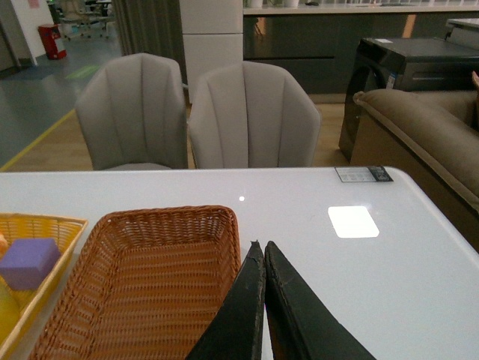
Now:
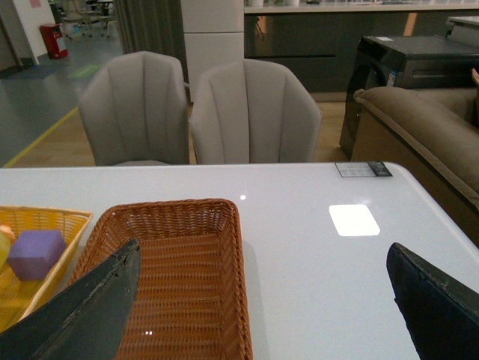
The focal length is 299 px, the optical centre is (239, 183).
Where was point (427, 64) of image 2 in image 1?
[427, 67]
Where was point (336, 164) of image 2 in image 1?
[336, 169]
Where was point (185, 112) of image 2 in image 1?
[183, 114]
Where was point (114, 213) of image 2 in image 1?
[109, 220]
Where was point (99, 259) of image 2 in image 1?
[94, 268]
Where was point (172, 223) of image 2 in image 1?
[169, 231]
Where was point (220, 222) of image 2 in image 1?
[218, 229]
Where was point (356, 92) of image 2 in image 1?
[356, 94]
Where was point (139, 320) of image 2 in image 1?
[134, 332]
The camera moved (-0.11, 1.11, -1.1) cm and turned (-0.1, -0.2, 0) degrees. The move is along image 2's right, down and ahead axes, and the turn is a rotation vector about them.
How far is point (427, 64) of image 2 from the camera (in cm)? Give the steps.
Same point in image 1: (427, 67)
Lens distortion: small
With the camera's turn undone = (427, 67) rotated by (0.1, 0.2, 0) degrees = (429, 66)
Parallax in x = 429 - 427 = 2 px, too small to triangulate
Depth ≈ 155.8 cm
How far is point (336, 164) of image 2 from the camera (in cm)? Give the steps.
Same point in image 1: (336, 169)
Lens distortion: small
With the camera's turn undone = (336, 169) rotated by (0.1, 0.2, 0) degrees = (337, 168)
Parallax in y = 168 - 164 = 4 px, too small to triangulate
Depth ≈ 85.9 cm
